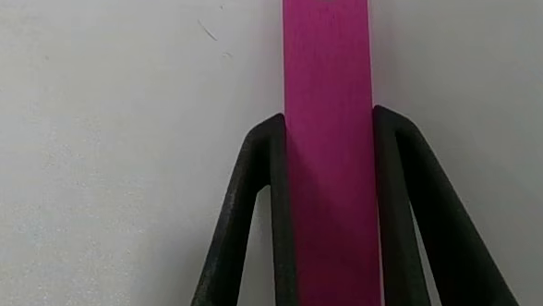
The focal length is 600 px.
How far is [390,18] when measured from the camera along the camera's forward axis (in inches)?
5.14

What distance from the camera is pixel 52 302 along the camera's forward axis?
127 millimetres

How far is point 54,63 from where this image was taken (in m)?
0.137

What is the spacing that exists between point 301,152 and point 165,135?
3.1 cm

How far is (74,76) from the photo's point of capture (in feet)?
0.446

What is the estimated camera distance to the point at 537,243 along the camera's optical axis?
0.118m

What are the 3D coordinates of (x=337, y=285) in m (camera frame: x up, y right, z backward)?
(-0.025, 0.013, -0.116)

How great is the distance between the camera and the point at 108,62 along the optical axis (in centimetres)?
13.6

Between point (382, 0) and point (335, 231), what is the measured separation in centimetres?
5.2

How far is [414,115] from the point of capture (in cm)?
12.6

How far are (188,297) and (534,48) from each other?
0.089 metres

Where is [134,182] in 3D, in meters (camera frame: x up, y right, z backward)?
(-0.006, -0.029, -0.130)

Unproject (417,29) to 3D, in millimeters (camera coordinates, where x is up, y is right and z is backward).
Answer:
(27, 32, -129)

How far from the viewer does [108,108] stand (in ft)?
0.438

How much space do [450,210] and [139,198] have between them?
0.065m

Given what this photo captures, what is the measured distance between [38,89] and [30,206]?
1.04 inches

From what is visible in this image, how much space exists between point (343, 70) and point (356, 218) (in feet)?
0.097

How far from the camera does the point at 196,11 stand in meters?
0.136
